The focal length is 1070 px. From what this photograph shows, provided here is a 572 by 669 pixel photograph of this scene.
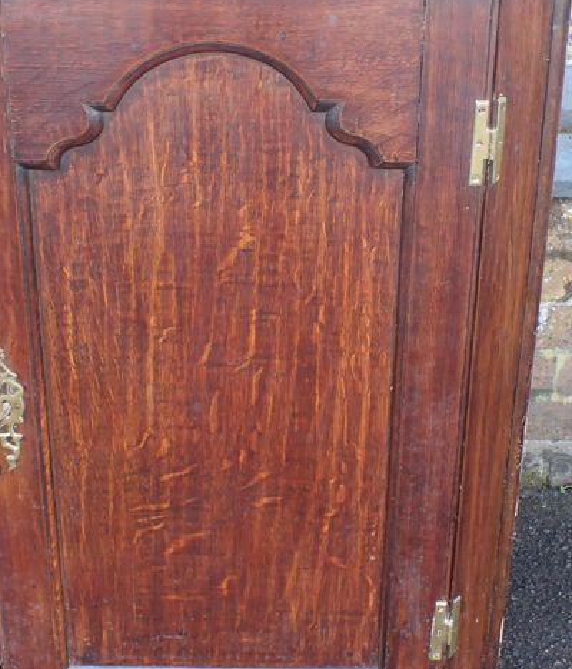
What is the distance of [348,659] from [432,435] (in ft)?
1.74

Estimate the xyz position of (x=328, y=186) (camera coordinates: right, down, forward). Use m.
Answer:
(0.07, -0.24, 1.77)

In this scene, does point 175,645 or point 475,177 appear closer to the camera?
point 475,177

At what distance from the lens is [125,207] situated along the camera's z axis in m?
1.78

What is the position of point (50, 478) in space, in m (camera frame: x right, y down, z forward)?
(-0.44, 0.27, 1.99)

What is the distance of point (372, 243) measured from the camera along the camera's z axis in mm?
1823

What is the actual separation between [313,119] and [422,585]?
3.04 feet

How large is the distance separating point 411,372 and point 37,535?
0.77 m

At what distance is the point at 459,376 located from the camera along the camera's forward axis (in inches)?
75.7

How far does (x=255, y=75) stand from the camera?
169 cm

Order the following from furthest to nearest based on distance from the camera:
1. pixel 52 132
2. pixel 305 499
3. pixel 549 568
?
pixel 549 568 → pixel 305 499 → pixel 52 132

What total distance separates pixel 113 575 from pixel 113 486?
0.65 feet

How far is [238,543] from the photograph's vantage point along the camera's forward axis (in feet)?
6.73

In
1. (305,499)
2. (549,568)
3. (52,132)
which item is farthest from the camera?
(549,568)

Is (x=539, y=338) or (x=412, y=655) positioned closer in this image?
(x=412, y=655)

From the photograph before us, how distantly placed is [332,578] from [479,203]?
0.78 meters

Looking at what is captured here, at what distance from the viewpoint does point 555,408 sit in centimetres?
326

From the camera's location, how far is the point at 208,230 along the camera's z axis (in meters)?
1.80

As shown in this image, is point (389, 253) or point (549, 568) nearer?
point (389, 253)

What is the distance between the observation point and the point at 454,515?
6.66 feet

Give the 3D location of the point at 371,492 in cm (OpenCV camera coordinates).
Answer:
(16, 30, 201)

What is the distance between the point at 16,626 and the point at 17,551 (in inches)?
7.1

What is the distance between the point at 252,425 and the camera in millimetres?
1949
